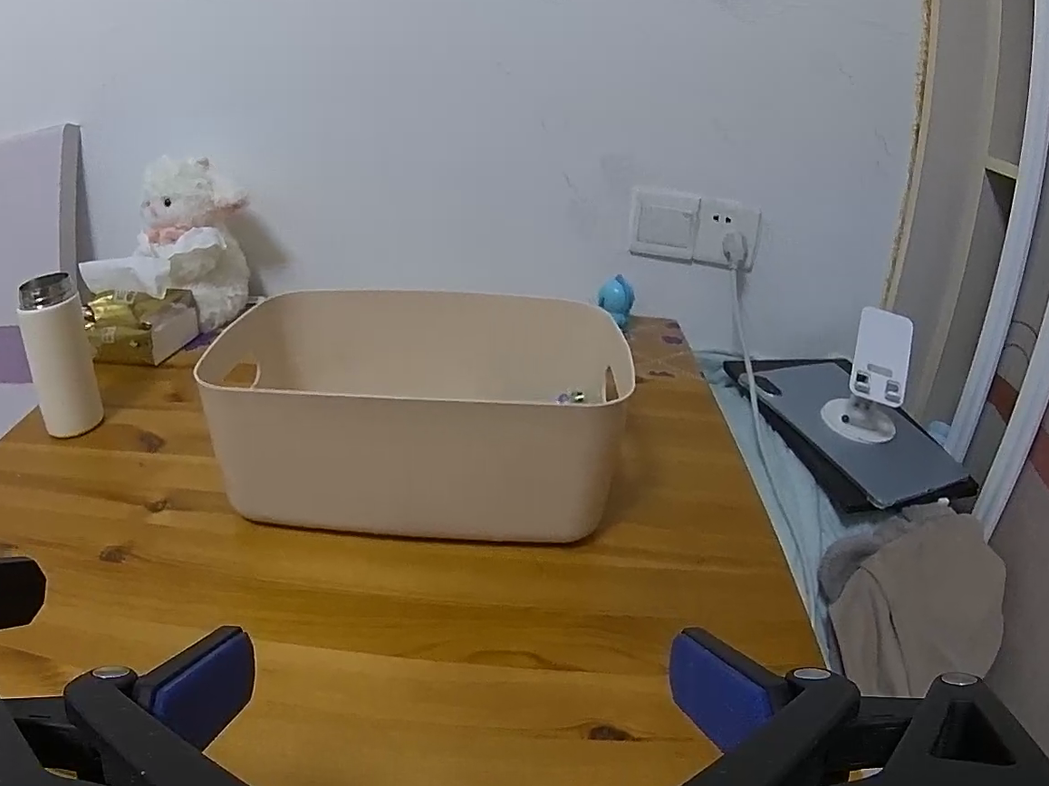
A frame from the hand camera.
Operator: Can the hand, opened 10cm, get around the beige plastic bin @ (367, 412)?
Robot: No
